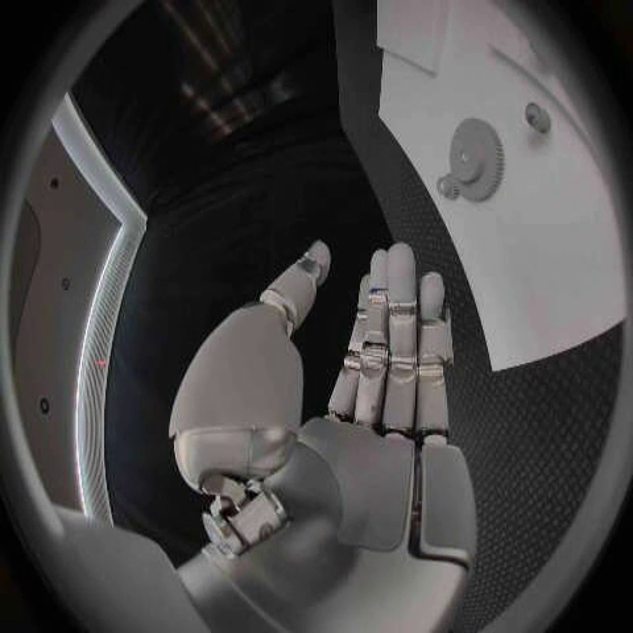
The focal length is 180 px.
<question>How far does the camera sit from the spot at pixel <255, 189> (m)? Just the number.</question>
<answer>1.139</answer>
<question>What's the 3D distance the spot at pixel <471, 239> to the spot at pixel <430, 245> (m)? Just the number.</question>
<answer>0.089</answer>
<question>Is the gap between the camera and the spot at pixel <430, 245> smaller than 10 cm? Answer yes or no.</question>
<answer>No.</answer>
